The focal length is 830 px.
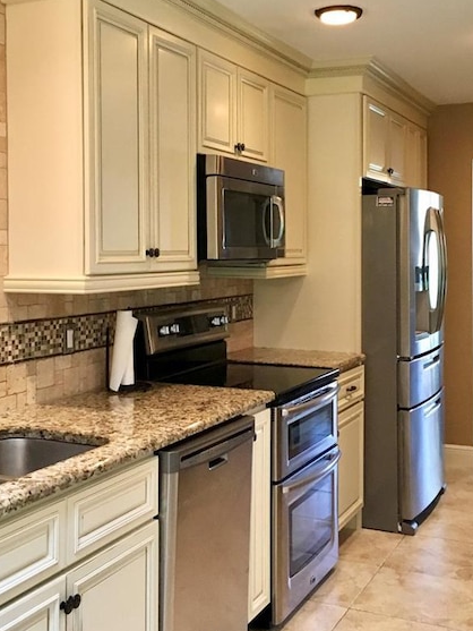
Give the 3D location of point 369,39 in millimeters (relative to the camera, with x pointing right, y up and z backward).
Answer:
(610, 1267, -3846)

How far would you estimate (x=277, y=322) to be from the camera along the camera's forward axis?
4516mm

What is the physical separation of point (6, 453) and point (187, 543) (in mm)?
597

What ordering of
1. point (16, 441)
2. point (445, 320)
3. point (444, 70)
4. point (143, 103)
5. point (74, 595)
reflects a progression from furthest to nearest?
point (445, 320) > point (444, 70) > point (143, 103) > point (16, 441) > point (74, 595)

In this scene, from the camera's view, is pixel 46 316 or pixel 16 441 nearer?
pixel 16 441

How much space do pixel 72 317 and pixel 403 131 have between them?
9.04 feet

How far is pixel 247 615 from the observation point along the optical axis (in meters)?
2.92

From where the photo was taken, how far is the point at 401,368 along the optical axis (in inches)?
168

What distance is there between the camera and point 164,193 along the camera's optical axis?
3.00 metres

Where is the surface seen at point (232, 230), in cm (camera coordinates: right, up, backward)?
(-2, 34, -332)

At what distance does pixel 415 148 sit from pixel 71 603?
13.2ft

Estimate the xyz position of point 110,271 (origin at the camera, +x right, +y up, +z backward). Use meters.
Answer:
(-0.41, 0.14, -2.71)

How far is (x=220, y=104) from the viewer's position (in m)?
3.40

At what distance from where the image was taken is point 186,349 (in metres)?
3.53

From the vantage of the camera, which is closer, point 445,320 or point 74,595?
point 74,595

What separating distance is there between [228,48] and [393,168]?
1632mm

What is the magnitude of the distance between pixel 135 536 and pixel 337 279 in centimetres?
236

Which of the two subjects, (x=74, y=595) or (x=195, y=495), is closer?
(x=74, y=595)

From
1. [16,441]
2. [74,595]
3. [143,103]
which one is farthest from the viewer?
[143,103]

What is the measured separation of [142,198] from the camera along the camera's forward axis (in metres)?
2.86

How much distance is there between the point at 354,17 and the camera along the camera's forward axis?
3.44 meters

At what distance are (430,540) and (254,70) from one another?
246 centimetres

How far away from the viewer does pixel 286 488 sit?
10.3ft
